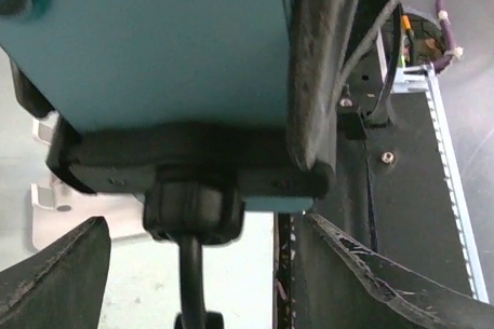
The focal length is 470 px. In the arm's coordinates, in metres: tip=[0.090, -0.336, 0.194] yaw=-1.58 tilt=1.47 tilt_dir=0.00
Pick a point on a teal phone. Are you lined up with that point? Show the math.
Teal phone: pixel (128, 0)
Going straight down, the gripper lands at: (198, 223)
Gap right in the picture ≈ -0.007 m
Gap up in the picture ≈ 0.012 m
Picture right, in the arm's axes = (cos(yaw), sin(yaw)) = (cos(-1.58), sin(-1.58)) = (-0.009, -1.000)
Picture up, in the arm's axes = (-sin(yaw), cos(yaw)) = (1.000, -0.009)
Move = gap right × picture right + gap up × picture up = -0.007 × (-0.009, -1.000) + 0.012 × (1.000, -0.009) = (0.012, 0.007) m
Goal = tip + move = (0.090, -0.336) + (0.012, 0.007) = (0.102, -0.329) m
Distance to move = √(0.012² + 0.007²) = 0.014 m
Lined up (within 0.02 m)? 0.014 < 0.02, so yes
